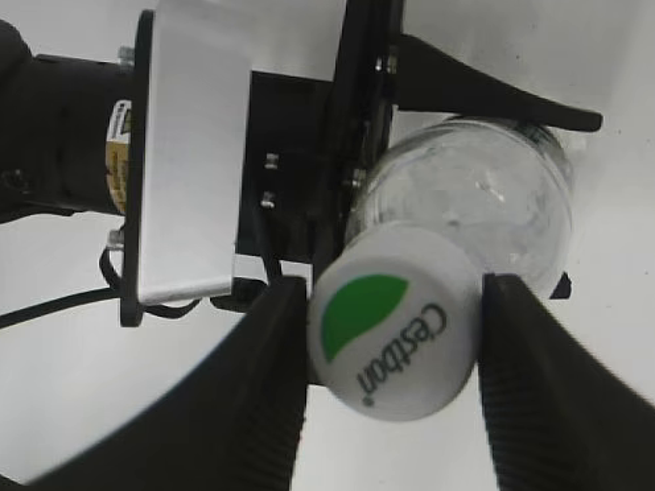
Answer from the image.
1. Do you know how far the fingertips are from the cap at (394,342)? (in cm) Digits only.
1
